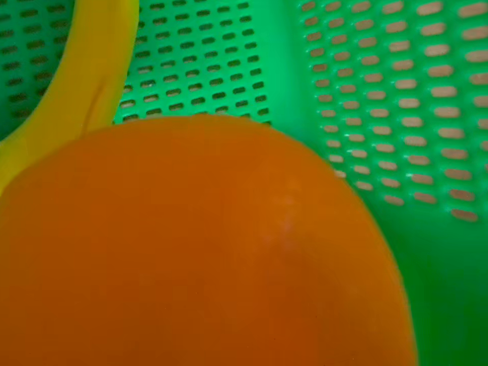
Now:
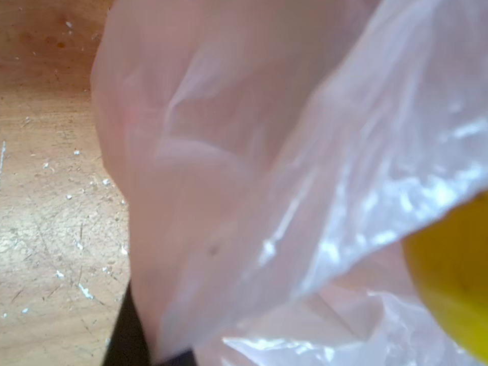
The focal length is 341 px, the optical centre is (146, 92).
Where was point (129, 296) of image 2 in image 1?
moved
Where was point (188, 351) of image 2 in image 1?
moved
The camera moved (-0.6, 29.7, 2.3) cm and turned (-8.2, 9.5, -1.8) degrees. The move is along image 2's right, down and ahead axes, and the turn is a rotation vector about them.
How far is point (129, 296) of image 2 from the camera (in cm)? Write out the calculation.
Same point in image 1: it moved, so can't triangulate
Estimated depth ≈ 8.1 cm
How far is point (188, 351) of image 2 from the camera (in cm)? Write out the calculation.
Same point in image 1: it moved, so can't triangulate
Estimated depth ≈ 6.6 cm
